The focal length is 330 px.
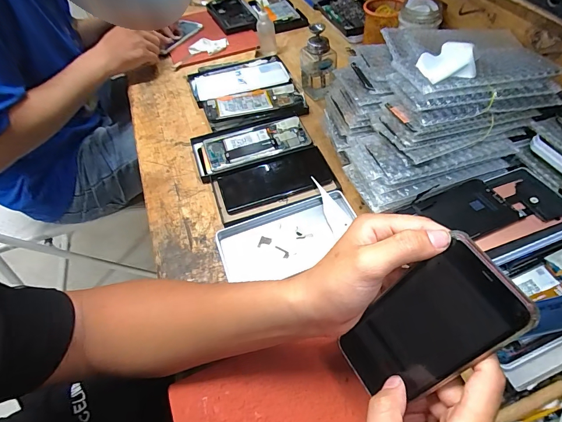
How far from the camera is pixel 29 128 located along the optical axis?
584 millimetres

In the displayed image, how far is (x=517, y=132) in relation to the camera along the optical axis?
14.92 inches

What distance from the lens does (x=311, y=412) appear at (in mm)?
313

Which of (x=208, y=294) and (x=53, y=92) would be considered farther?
(x=53, y=92)

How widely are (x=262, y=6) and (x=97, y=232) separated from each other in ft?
3.16

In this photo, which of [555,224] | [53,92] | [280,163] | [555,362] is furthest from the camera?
[53,92]

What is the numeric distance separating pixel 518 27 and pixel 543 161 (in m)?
0.20

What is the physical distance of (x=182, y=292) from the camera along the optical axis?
320mm

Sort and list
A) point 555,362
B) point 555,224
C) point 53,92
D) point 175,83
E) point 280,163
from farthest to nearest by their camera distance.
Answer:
point 175,83
point 53,92
point 280,163
point 555,224
point 555,362

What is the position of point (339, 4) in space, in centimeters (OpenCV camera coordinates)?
(14.5, -50.8, 80.6)

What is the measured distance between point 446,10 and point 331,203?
0.41 m

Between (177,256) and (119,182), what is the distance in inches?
15.82

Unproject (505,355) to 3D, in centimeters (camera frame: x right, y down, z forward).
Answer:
(21.6, 13.9, 29.8)

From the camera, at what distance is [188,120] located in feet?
2.01

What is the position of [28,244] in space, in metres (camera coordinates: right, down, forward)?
(-0.567, 0.076, 0.820)

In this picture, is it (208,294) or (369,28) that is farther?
(369,28)

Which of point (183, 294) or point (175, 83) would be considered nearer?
point (183, 294)

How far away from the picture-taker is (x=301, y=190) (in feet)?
1.58

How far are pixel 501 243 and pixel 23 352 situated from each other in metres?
0.46

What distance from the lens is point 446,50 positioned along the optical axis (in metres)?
0.37

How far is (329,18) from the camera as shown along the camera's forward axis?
2.568ft

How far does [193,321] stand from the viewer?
0.986 ft

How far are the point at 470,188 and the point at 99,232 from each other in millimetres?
1266
